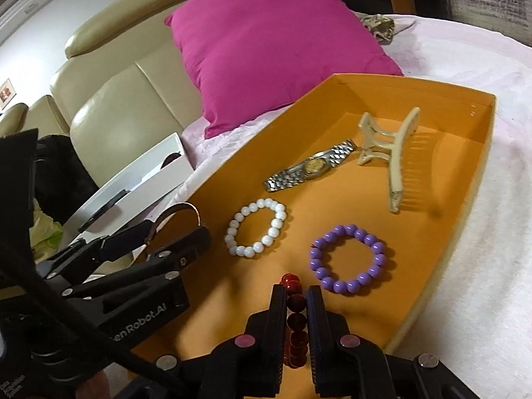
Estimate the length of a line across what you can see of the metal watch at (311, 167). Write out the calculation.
True span: about 10.3 cm
Edge pixels: (266, 190), (355, 146)
Apparent span = sqrt((355 - 266)^2 + (190 - 146)^2) = 99 px
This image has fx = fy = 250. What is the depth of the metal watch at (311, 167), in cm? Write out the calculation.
Distance from the camera = focal length * true span / apparent span = 250 * 10.3 / 99 = 26.0 cm
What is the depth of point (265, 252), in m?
0.219
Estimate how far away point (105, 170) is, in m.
0.444
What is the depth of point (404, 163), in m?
0.226
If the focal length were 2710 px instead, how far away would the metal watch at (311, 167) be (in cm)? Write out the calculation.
Distance from the camera = focal length * true span / apparent span = 2710 * 10.3 / 99 = 281.9 cm
